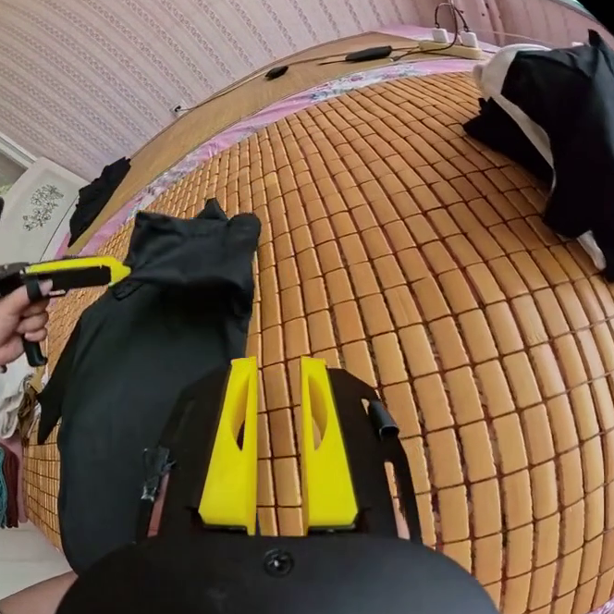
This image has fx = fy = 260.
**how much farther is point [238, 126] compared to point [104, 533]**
about 52.5 cm

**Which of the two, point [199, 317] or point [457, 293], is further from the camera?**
point [199, 317]

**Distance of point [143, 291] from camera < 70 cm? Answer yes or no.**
yes

